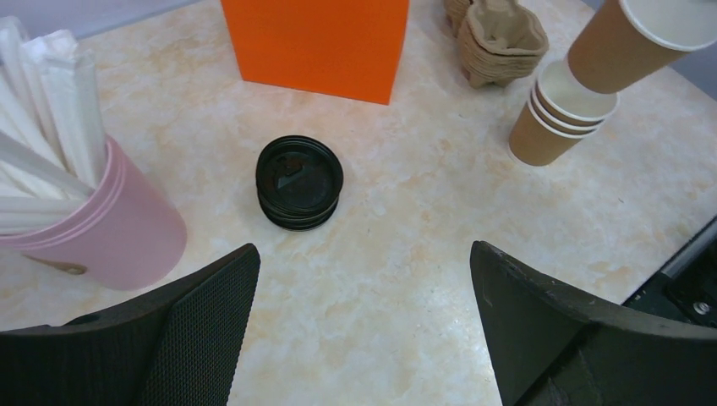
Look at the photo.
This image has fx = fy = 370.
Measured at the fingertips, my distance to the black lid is 26.5 cm.
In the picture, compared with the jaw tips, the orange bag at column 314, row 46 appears higher.
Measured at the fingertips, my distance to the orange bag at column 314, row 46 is 36.5 cm.
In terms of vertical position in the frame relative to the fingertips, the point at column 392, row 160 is further up.
